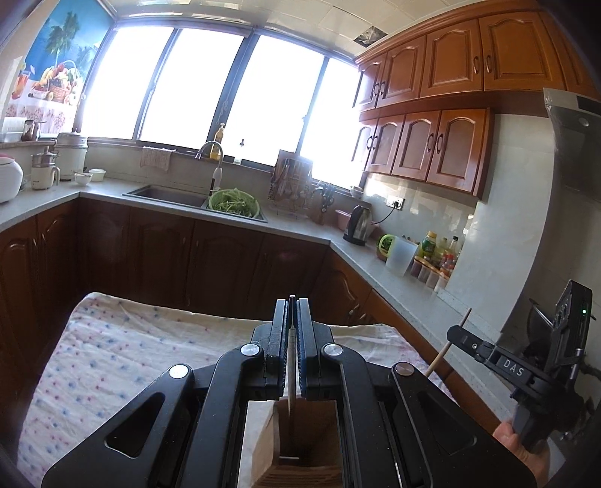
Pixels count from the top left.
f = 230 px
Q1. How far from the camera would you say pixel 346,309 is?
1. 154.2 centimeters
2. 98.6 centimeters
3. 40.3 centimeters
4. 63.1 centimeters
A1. 2

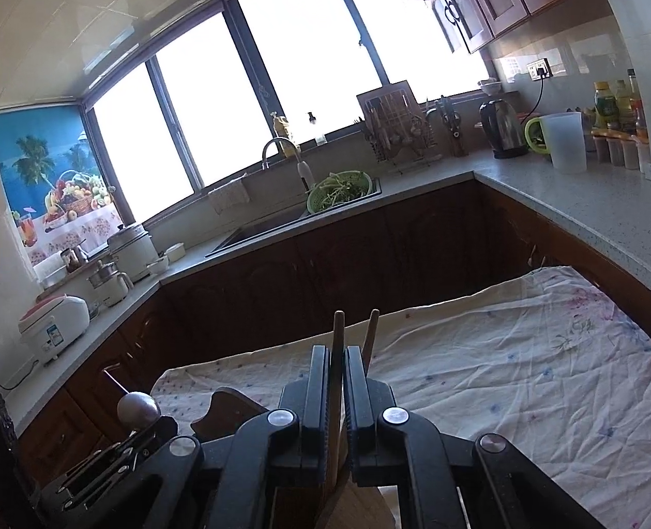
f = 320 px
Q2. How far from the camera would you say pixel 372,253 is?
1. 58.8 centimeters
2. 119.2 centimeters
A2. 2

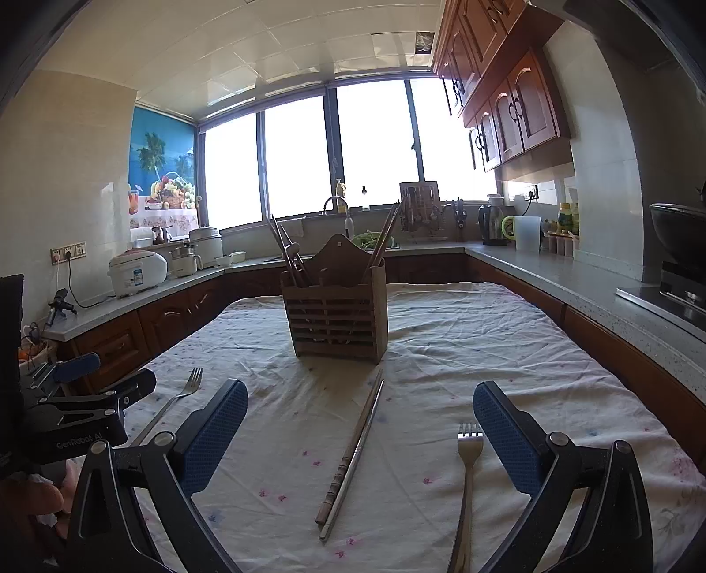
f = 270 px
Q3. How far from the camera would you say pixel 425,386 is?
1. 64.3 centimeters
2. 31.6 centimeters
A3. 2

